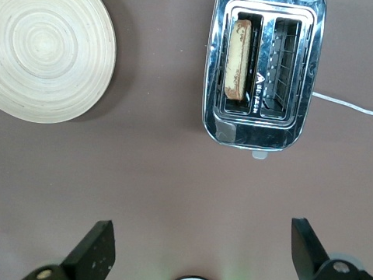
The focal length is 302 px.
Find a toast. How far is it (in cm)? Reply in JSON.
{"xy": [239, 59], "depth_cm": 37.6}
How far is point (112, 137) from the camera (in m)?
0.64
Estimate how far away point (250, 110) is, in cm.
43.4
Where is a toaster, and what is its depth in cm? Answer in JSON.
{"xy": [264, 59], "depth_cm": 41.5}
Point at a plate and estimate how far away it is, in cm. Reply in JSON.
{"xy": [43, 36], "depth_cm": 57.9}
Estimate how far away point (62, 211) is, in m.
0.68
